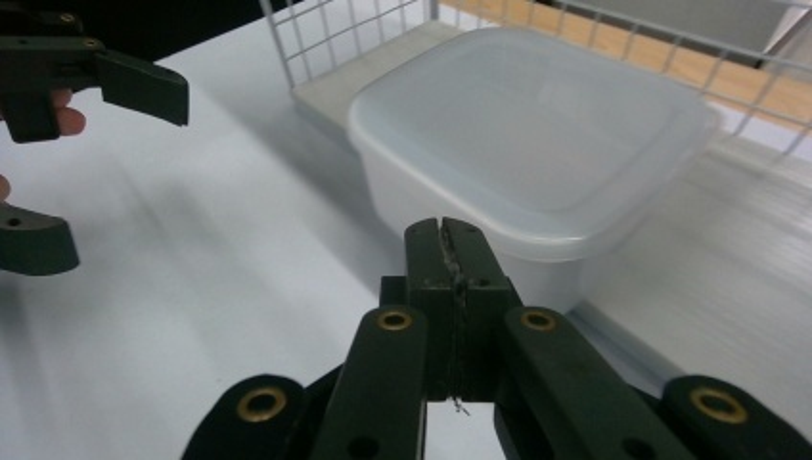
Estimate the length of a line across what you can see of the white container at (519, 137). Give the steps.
Real span ≈ 12.3 cm
Edge pixels: (389, 75), (642, 215)
Span in the image = √((642 − 389)² + (215 − 75)²) = 289 px
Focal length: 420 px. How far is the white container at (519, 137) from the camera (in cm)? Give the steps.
Depth = focal length × real span ÷ span in the image = 420 × 12.3 ÷ 289 = 17.9 cm
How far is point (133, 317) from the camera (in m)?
0.22
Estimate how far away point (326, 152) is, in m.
0.29
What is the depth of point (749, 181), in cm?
21.6
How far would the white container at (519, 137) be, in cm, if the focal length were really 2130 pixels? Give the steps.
Depth = focal length × real span ÷ span in the image = 2130 × 12.3 ÷ 289 = 90.7 cm
